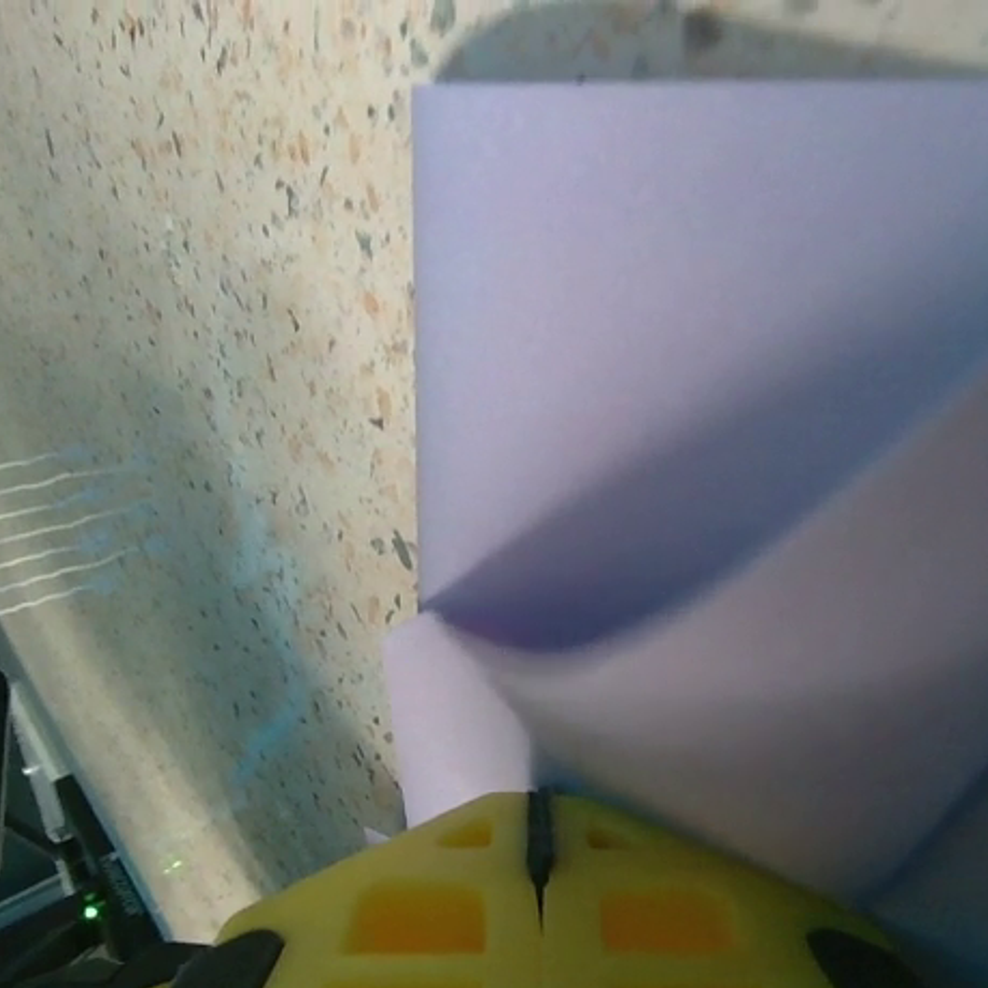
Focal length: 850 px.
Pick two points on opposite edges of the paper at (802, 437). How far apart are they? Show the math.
True size ≈ 5.9 cm
Edge pixels: (802, 85), (802, 879)
Apparent size = 879 - 85 = 794 px
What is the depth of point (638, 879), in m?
0.070
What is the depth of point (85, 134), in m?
0.156
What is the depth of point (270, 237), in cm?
11.0
